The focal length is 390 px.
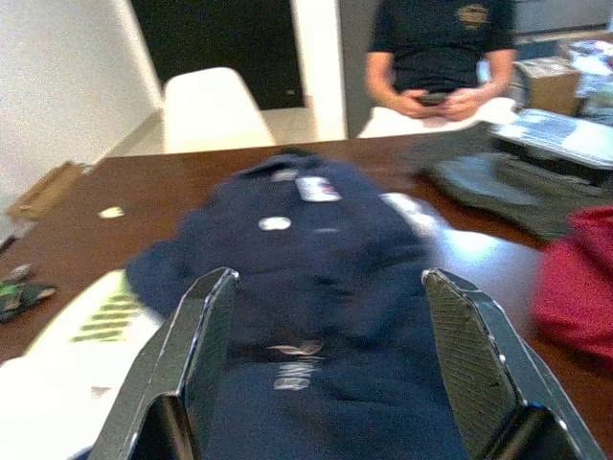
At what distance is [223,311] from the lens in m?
0.095

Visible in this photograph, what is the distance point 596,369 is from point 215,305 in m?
0.338

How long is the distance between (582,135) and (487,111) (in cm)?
67.9

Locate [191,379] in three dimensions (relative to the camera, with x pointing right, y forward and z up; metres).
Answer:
(-0.021, 0.070, -0.027)

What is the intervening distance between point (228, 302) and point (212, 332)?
1.6cm

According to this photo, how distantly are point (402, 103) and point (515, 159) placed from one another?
0.662 m

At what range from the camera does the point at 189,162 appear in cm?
76.1

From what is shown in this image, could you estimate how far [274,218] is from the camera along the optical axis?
32.9 centimetres

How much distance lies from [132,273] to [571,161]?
49.8 centimetres

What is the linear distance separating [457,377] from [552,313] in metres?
0.293

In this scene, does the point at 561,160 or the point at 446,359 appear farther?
the point at 561,160

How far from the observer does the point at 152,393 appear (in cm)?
6.6

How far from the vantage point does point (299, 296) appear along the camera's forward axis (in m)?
0.273

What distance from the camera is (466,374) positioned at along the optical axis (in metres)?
0.084

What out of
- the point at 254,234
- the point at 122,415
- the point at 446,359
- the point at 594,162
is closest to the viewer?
the point at 122,415

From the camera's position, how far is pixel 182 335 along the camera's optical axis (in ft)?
0.255

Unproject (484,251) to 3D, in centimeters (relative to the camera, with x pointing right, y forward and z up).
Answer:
(19.5, 42.7, -2.6)

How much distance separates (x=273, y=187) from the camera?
34.9 centimetres

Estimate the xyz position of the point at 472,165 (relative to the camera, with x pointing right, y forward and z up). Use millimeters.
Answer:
(230, 541, 87)

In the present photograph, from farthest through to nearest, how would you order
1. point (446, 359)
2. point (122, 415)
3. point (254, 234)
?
point (254, 234) → point (446, 359) → point (122, 415)

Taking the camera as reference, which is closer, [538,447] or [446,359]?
[538,447]

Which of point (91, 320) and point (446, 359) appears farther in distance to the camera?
point (91, 320)

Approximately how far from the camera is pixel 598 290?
1.067 feet
